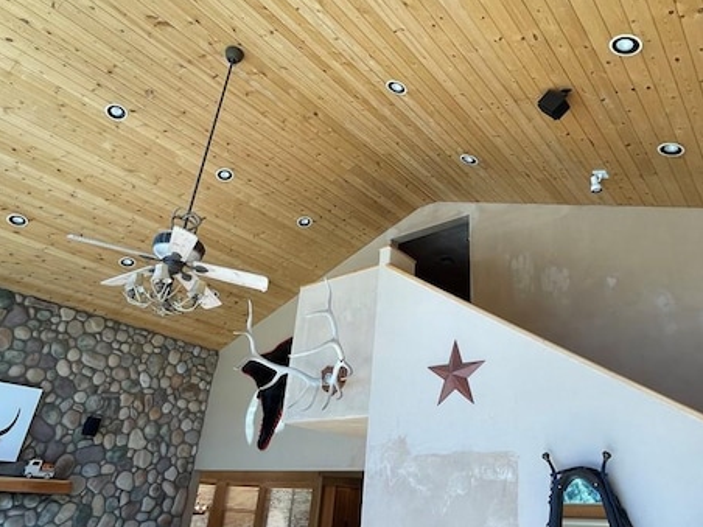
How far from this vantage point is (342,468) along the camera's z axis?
671 cm

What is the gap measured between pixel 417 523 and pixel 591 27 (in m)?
3.08

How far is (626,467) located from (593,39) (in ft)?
7.69

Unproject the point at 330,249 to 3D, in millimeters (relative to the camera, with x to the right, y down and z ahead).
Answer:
(-264, -197, 7488)

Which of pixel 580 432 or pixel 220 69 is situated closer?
pixel 580 432

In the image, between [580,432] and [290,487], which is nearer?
[580,432]

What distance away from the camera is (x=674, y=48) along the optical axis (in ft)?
9.82

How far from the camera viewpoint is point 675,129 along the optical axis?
3.71 meters

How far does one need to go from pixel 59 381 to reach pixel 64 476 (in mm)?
1077

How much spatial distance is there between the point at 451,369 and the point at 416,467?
64 centimetres

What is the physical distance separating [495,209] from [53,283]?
16.9 feet

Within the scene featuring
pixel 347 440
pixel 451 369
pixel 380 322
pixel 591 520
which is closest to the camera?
pixel 591 520

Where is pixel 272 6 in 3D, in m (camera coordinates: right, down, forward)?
(-0.54, -1.80, 3.85)

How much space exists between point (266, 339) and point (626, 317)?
498 cm

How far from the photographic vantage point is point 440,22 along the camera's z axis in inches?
135

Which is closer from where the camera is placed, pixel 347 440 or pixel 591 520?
pixel 591 520

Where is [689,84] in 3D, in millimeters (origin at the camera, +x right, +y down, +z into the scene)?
(2090, -1103, 3230)

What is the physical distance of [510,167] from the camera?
5.16 meters

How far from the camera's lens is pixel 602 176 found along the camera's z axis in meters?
4.69

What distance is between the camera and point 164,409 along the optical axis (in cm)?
798

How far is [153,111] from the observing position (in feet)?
16.2

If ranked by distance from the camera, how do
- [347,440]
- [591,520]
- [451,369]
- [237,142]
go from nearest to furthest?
[591,520] → [451,369] → [237,142] → [347,440]

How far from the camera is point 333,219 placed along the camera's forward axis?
272 inches
